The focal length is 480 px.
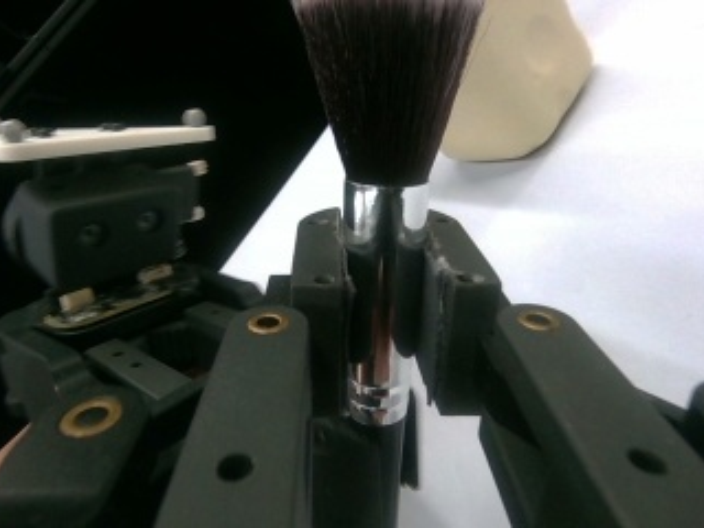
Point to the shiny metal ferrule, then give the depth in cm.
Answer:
[377, 309], 9.5 cm

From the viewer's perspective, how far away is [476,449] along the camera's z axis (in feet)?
0.63

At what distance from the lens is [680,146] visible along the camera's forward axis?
20.7cm

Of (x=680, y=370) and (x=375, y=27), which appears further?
(x=680, y=370)

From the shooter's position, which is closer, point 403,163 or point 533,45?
point 403,163

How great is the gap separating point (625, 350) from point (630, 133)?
11.6 centimetres

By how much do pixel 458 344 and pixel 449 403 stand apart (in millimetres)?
12

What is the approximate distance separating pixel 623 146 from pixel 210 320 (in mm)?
205

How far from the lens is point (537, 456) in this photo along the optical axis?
0.07 metres

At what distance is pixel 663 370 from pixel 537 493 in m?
0.13

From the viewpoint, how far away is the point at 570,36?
0.25 metres

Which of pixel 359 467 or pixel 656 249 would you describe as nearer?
pixel 359 467

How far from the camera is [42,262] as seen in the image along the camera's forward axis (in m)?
0.14

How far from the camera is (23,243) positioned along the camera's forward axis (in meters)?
0.14

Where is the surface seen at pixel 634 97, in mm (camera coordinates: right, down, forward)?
(142, -84, 243)

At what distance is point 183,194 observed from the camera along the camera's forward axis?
16.8cm

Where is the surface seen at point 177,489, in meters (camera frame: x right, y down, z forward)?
(-0.017, 0.022, 0.047)

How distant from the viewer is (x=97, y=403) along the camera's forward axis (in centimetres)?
6.1
